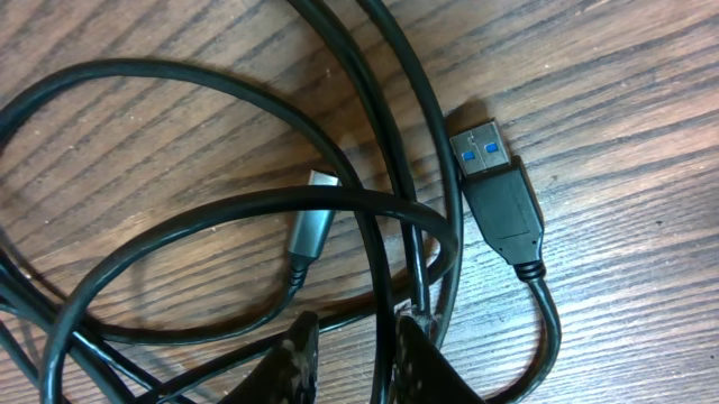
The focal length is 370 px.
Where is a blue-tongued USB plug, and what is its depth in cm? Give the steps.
Position in the image: (494, 180)
Edge pixels: (471, 210), (531, 186)
Span in the image = √((531 - 471)² + (210 - 186)²) = 65 px
Physical span ≈ 1.7 cm
Distance from the camera = focal length · physical span / span in the image = 370 · 1.7 / 65 = 9.7 cm
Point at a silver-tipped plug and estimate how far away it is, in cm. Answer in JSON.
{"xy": [309, 231], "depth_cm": 10.7}
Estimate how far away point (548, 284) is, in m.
0.117
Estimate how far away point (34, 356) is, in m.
0.155
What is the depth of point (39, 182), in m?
0.117
